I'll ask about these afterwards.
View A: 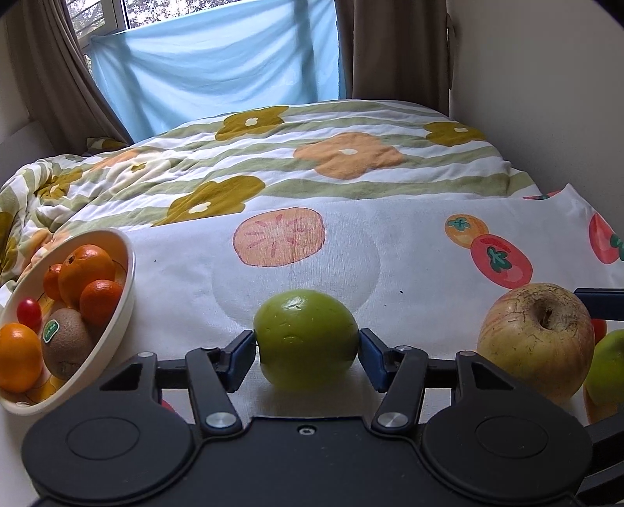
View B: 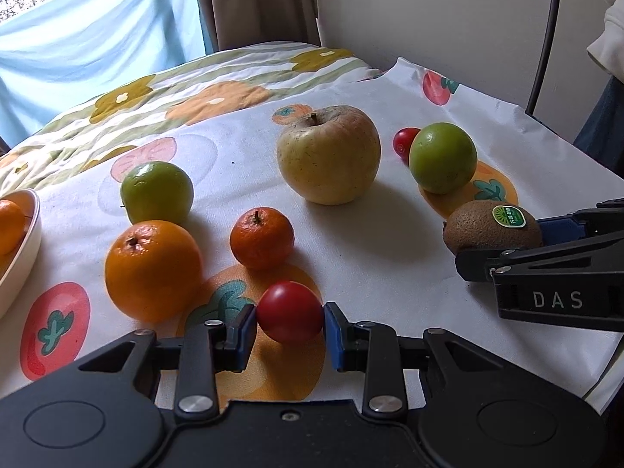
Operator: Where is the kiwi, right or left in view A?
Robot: left
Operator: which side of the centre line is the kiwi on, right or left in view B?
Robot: right
